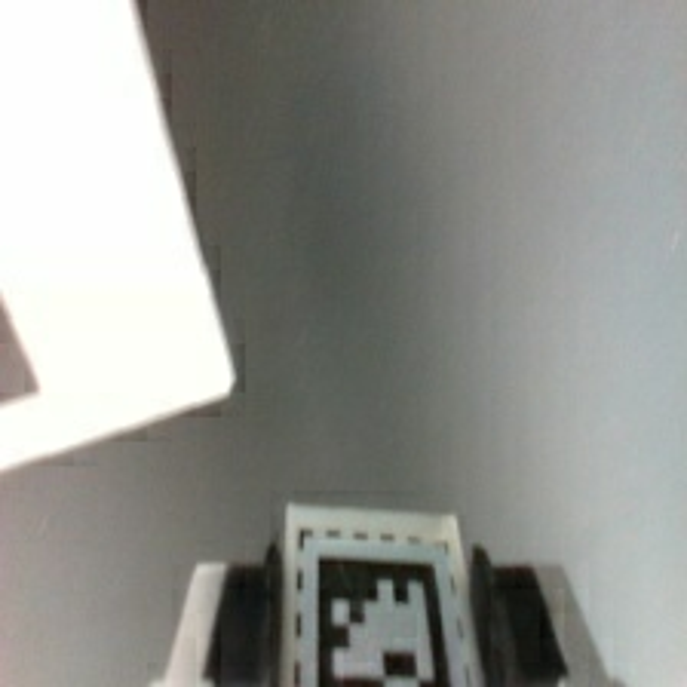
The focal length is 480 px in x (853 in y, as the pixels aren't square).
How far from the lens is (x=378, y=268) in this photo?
132 mm

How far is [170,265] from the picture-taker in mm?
127

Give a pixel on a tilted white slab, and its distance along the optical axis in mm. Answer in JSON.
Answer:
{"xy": [93, 277], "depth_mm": 127}

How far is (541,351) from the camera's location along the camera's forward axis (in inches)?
5.72

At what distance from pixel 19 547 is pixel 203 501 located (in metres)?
0.061

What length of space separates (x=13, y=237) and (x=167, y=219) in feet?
0.125

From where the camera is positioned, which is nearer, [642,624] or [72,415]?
[72,415]

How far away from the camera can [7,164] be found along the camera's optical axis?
0.115m

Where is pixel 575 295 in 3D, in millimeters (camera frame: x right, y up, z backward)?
(65, 7, -139)

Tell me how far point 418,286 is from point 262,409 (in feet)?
0.167

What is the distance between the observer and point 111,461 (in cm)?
14.8

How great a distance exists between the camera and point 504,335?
0.143m

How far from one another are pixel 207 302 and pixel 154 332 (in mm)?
16

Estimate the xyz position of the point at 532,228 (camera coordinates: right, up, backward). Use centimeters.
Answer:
(5.0, 1.7, -13.1)

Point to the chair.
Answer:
[375,608]

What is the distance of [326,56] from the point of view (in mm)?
113

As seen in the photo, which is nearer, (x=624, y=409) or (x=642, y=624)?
(x=624, y=409)

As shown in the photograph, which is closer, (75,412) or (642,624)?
(75,412)

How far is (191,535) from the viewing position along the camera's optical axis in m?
0.161
